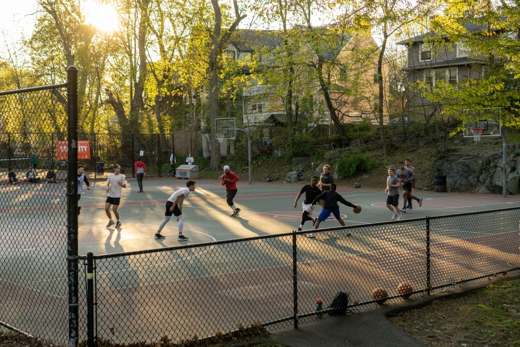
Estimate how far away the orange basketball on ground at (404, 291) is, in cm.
764.5
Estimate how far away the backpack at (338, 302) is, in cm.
681.6
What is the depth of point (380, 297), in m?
7.375
